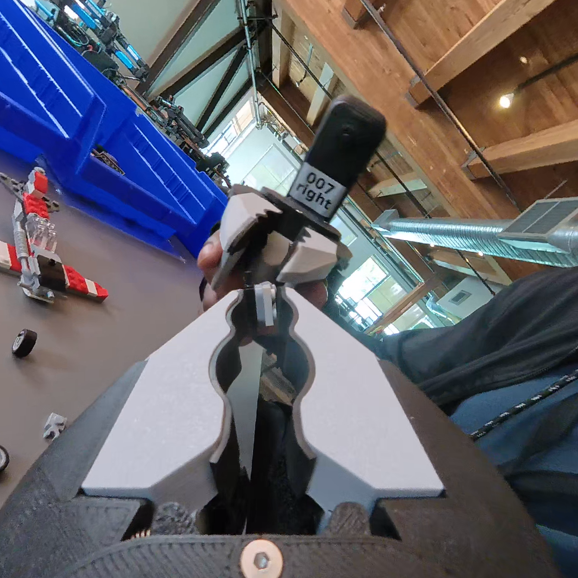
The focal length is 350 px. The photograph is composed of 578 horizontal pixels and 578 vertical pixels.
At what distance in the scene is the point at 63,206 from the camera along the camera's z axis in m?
0.362

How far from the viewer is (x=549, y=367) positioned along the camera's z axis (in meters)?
0.292

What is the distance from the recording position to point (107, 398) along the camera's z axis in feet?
0.252

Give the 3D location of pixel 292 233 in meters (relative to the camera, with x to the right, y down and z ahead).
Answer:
(0.000, -0.037, 0.265)

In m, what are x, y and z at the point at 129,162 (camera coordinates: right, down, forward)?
(-0.291, -0.218, 0.632)

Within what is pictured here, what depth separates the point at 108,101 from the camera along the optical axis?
62.1cm

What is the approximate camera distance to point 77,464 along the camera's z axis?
61 millimetres

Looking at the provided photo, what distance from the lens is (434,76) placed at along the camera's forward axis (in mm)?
4210

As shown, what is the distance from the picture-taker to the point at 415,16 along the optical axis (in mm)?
4265

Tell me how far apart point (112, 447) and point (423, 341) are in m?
0.436

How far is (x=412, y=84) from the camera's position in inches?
181.31

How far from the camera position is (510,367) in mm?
320

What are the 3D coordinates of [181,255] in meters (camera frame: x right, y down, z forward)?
(-0.180, -0.047, 0.566)
